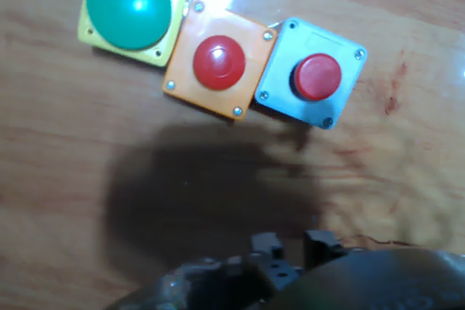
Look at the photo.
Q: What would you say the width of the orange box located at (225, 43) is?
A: 2.8 inches
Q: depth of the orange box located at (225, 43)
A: 12.5 inches
